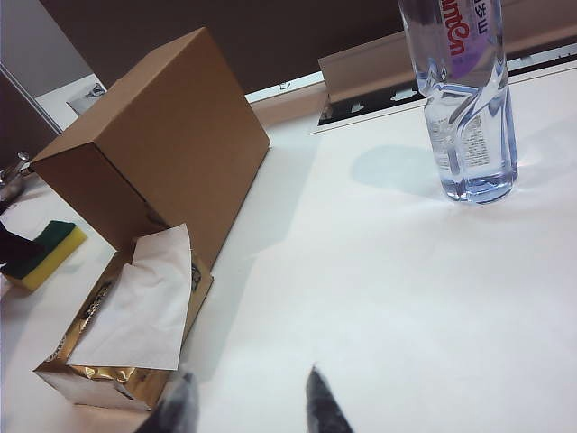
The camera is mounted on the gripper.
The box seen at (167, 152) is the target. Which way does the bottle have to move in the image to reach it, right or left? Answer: Left.
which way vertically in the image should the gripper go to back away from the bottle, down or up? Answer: Down.
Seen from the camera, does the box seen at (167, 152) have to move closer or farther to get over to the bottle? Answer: Closer.
